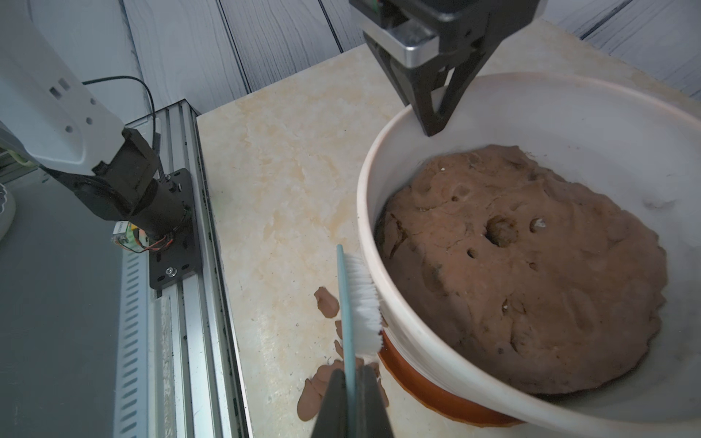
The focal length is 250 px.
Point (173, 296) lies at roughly thirty-three centimetres from the camera.
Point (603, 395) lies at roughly twelve centimetres from the camera.
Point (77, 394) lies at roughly twenty-nine centimetres from the camera.
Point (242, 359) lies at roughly twenty-eight centimetres from the camera.
